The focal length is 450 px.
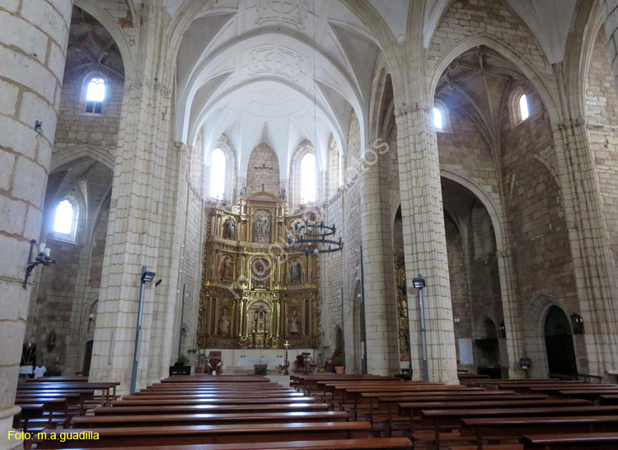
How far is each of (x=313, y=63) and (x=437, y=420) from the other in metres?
19.4

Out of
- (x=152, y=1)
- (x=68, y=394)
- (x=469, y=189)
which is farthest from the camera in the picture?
(x=469, y=189)

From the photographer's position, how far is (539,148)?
17875 mm

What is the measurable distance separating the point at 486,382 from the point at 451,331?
1588mm

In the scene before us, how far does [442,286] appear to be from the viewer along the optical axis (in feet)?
42.3

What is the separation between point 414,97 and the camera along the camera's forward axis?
14711 millimetres

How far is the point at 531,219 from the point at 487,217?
4.24 metres

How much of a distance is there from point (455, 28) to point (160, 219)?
12106 mm

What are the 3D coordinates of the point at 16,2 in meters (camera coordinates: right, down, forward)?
(-2.29, -1.74, 3.51)

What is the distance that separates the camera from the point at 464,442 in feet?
19.0

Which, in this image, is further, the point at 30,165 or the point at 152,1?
the point at 152,1

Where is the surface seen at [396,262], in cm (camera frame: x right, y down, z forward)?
(455, 194, 2330)

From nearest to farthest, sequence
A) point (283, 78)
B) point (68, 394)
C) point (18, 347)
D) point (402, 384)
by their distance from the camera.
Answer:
point (18, 347)
point (68, 394)
point (402, 384)
point (283, 78)

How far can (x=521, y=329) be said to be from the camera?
18.1m

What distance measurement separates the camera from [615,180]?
52.1 ft

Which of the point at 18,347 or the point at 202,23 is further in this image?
the point at 202,23

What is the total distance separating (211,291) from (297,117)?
462 inches

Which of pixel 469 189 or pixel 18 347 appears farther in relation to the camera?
pixel 469 189

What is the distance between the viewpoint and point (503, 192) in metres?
20.0

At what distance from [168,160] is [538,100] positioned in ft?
49.3

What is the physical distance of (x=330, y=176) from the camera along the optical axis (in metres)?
27.5

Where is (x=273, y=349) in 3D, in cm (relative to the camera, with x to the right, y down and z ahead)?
(-206, 718, 2586)

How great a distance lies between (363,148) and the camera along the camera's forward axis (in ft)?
64.5
